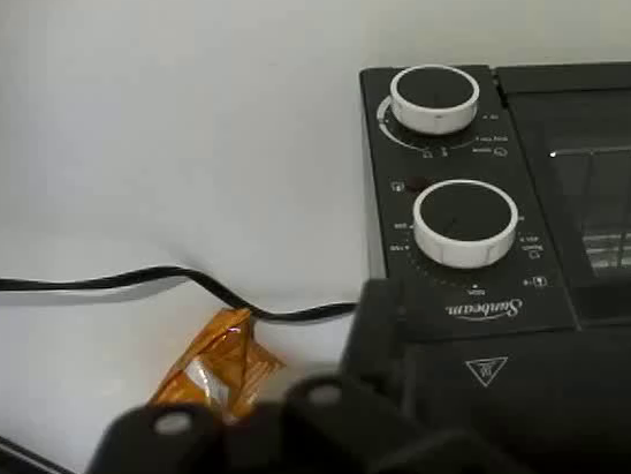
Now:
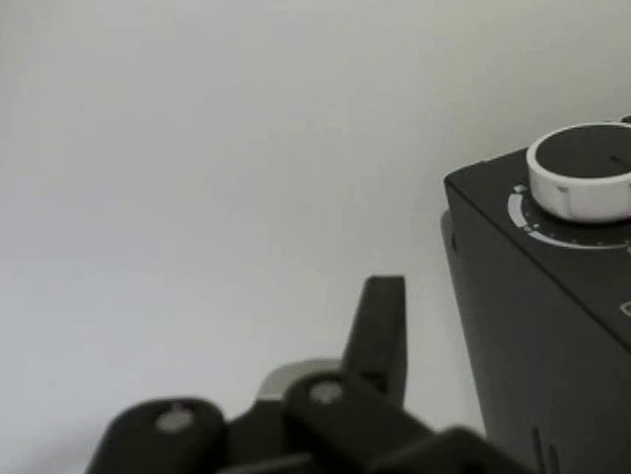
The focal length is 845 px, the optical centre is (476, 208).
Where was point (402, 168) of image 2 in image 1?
[344, 55]
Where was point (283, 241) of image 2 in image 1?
[256, 78]
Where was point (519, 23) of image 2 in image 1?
out of view
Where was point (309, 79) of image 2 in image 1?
out of view
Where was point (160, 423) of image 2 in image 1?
on the gripper
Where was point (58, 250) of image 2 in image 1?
[119, 44]
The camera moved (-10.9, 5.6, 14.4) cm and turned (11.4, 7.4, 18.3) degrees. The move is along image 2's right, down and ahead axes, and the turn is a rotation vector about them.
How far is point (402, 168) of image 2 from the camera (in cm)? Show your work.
Same point in image 1: (344, 55)
Lens distortion: small
Without the rotation = (344, 55) rotated by (-11.4, -7.4, -18.3) degrees = (217, 288)
Parallax in x = 217 - 402 = -185 px
Pixels from centre = 217 - 476 = -259 px
Depth = (focal length × move right - pixels from centre × move ahead) / parallax = (845 × (-10.9) - (-259) × 14.4) / (-185) = (-9210.5 - (-3729.6)) / (-185) = -5480.9 / (-185) = 29.6 cm
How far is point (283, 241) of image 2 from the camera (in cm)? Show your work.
Same point in image 1: (256, 78)
Lens distortion: small
Without the rotation = (256, 78) rotated by (-11.4, -7.4, -18.3) degrees = (133, 339)
Parallax in x = 133 - 283 = -150 px
Pixels from centre = 133 - 476 = -343 px
Depth = (focal length × move right - pixels from centre × move ahead) / parallax = (845 × (-10.9) - (-343) × 14.4) / (-150) = (-9210.5 - (-4939.2)) / (-150) = -4271.3 / (-150) = 28.5 cm
